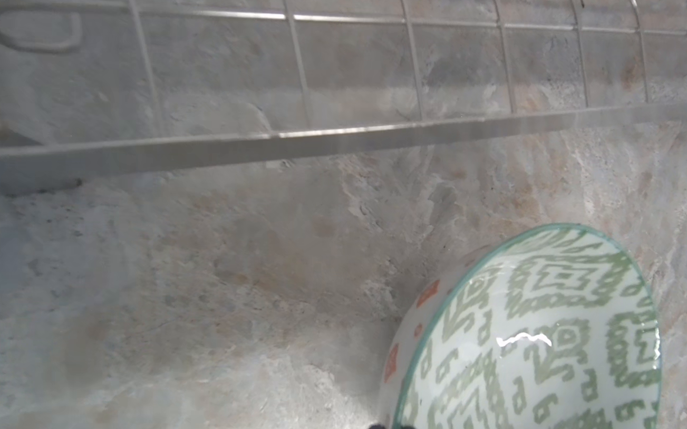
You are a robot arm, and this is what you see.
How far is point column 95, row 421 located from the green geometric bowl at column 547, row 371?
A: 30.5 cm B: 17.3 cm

B

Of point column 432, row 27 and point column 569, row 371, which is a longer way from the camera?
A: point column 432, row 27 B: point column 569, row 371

A

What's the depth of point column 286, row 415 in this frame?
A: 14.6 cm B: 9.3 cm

A

